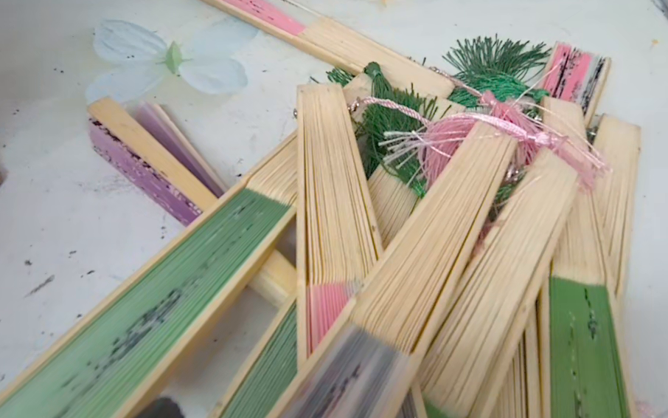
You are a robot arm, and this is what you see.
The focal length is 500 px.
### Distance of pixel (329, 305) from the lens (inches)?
6.6

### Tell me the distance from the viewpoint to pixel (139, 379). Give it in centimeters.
15.9

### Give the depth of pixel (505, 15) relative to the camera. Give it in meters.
0.318

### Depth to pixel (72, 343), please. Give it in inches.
6.6

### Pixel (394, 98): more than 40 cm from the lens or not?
no

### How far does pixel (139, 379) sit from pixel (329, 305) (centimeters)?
5.4

